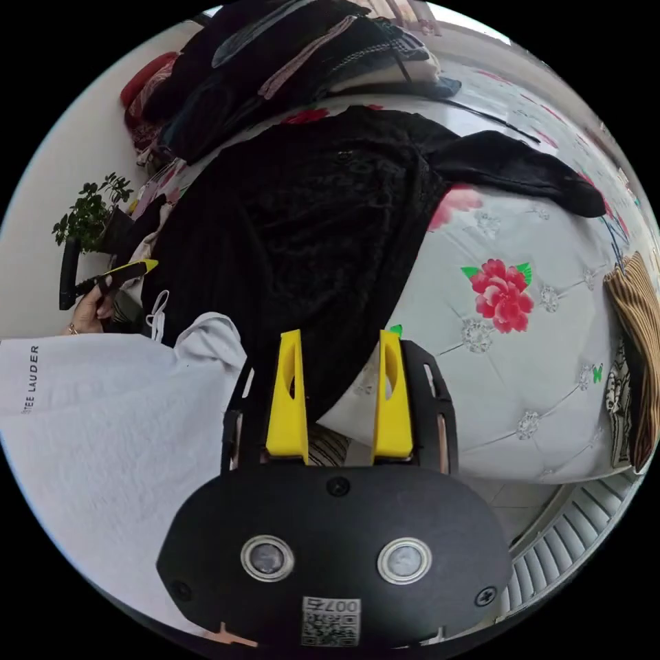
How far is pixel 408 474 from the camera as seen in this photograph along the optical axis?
45 millimetres

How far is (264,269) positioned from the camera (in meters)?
0.235

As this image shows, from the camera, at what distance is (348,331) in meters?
0.193

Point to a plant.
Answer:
(89, 206)

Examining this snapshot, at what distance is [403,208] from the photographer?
18.9cm

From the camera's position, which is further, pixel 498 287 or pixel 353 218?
pixel 353 218

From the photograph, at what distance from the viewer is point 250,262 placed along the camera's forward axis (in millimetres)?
244

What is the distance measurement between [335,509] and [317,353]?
0.540ft

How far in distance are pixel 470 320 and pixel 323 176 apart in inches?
10.84

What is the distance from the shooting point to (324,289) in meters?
0.209

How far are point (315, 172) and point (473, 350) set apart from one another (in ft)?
1.048

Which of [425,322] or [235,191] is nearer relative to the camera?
[425,322]

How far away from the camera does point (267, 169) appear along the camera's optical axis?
26.6cm

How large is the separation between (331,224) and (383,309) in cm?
12.3

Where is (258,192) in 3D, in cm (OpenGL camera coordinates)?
(-12.1, 24.5, -26.3)

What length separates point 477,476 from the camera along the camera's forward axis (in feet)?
0.493

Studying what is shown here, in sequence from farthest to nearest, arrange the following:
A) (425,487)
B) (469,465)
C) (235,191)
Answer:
1. (235,191)
2. (469,465)
3. (425,487)

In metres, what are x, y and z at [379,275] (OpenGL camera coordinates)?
(0.052, 0.064, -0.191)
